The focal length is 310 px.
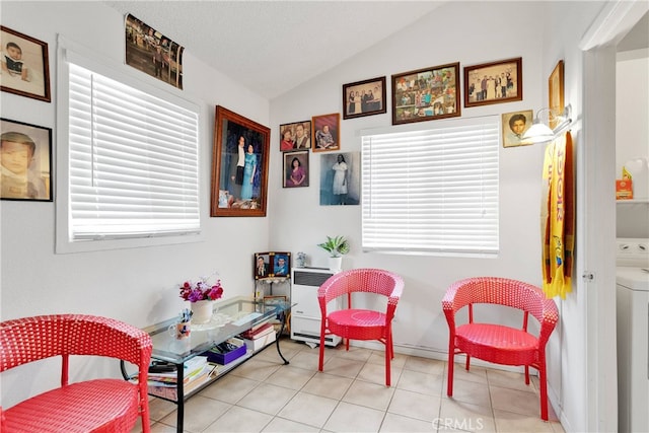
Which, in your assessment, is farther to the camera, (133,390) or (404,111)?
(404,111)

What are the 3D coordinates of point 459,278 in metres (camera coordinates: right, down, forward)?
(1.20, 0.55, 2.73)

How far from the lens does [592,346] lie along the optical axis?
1.60 metres

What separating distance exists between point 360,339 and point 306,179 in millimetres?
1718

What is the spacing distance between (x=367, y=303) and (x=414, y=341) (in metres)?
0.54

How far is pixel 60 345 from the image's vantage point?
1524 millimetres

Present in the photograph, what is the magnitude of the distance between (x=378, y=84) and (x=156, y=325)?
2805mm

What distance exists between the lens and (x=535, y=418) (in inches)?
77.6

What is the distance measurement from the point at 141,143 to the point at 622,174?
3.32m

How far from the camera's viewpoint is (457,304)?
234cm

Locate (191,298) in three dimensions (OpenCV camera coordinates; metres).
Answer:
(-0.93, 0.57, 2.15)

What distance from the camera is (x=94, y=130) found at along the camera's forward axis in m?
1.86

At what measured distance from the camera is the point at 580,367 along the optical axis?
5.53ft

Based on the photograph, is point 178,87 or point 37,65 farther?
point 178,87

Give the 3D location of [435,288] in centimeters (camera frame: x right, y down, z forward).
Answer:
(101, 66, 281)

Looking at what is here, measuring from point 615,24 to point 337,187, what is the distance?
223cm

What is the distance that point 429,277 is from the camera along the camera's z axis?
283 cm

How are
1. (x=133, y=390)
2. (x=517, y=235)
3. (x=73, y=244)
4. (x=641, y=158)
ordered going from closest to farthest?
1. (x=133, y=390)
2. (x=73, y=244)
3. (x=641, y=158)
4. (x=517, y=235)

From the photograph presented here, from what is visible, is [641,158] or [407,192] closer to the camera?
[641,158]

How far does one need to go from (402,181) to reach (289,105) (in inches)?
59.1

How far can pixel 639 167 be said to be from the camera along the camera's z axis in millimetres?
2025

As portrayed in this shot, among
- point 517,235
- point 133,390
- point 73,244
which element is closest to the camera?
point 133,390

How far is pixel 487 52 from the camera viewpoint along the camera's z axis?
266 centimetres
